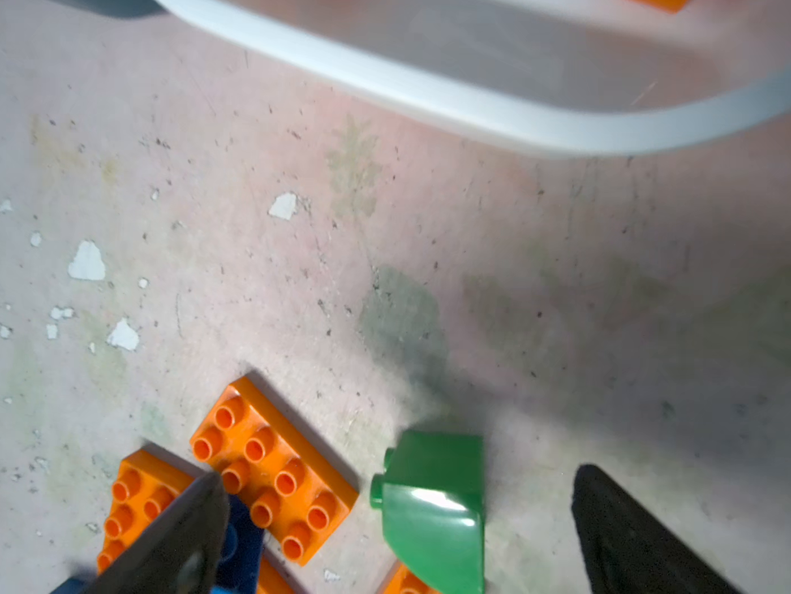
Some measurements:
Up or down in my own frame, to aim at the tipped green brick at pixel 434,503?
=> down
